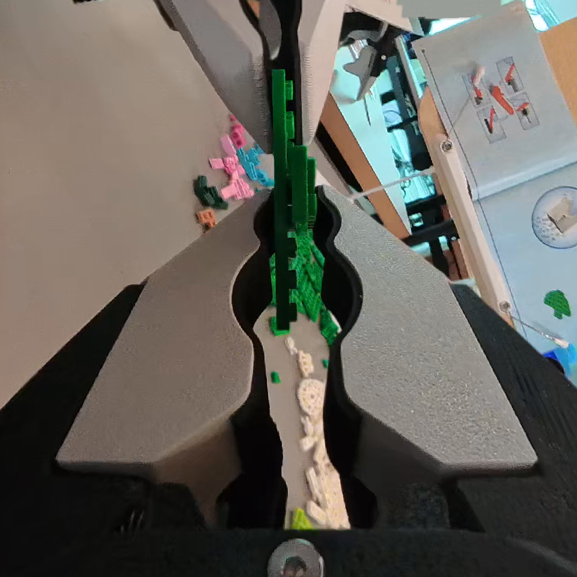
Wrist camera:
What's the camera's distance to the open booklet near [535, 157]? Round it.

about 20 in

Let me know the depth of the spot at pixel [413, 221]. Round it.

about 100 in

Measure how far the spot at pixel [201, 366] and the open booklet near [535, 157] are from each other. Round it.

about 21 in

